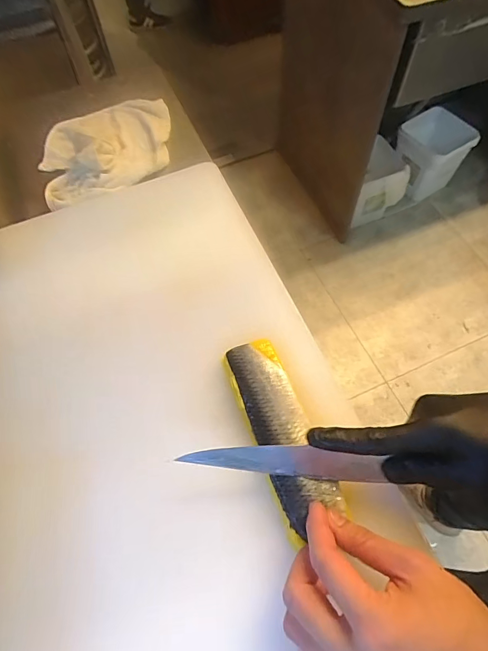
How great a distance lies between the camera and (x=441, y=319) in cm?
147.7

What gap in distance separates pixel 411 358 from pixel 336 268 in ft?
1.520

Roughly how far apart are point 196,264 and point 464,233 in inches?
60.54

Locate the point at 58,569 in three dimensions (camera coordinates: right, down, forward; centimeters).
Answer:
(-14.7, 19.3, 30.6)

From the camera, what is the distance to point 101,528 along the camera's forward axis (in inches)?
12.76

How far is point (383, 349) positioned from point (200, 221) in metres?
1.119

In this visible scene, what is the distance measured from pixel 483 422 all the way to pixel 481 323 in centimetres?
138.8

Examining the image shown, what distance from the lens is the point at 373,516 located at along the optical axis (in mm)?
305

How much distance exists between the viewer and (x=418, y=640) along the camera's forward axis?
0.692ft

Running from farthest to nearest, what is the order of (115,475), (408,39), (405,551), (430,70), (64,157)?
(430,70) → (408,39) → (64,157) → (115,475) → (405,551)

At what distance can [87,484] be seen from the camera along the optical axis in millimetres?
340

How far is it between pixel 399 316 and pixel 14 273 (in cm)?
136.2

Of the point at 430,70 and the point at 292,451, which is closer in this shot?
the point at 292,451

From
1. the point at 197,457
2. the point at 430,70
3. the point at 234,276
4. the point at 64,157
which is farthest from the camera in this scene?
the point at 430,70

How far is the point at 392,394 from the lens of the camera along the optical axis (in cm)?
135.5

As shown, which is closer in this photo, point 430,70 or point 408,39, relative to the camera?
point 408,39

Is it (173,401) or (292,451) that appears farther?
(173,401)

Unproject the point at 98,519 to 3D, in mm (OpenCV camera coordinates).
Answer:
(-123, 164, 328)

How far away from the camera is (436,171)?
160.3 centimetres

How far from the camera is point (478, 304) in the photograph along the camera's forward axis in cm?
149.7

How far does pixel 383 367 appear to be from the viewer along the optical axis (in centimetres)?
139.5

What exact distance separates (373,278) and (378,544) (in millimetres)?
1423

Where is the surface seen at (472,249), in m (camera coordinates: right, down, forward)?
(0.938, -0.313, 1.596)
